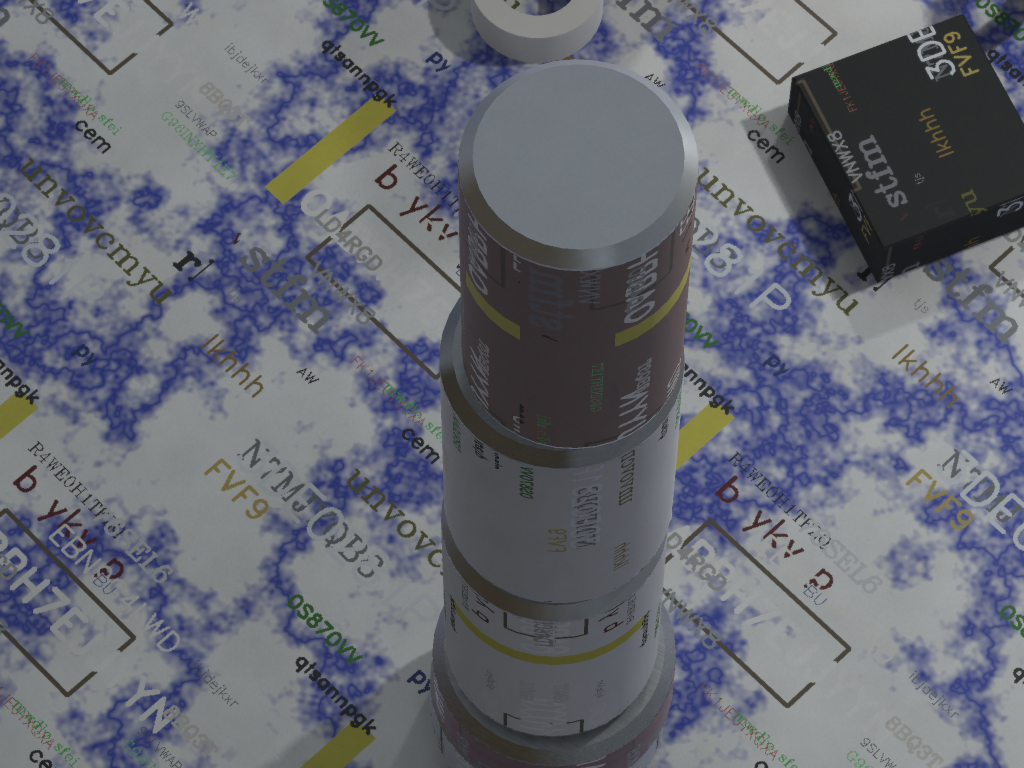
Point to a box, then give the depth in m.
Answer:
[915, 146], 1.554 m

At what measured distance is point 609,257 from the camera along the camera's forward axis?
1.101 meters

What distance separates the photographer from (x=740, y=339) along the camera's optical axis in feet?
5.081

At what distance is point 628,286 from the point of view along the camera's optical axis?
111.6cm

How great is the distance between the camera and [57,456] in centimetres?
152.7

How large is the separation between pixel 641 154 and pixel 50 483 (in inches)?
18.52

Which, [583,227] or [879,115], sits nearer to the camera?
[583,227]

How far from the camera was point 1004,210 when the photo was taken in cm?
154.9

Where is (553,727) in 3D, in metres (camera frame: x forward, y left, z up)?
(1.390, -0.014, -0.117)

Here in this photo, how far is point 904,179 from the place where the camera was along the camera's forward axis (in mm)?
1547

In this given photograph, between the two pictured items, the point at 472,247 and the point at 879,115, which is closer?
the point at 472,247

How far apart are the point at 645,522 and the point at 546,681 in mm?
103

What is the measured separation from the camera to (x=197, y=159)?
158.3 centimetres

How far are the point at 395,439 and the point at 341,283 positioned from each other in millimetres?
70

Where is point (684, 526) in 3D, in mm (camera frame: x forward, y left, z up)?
(1514, -64, -53)

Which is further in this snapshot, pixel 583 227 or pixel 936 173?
pixel 936 173

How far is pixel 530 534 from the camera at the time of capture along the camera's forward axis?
4.118 feet

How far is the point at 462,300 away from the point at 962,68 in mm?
447
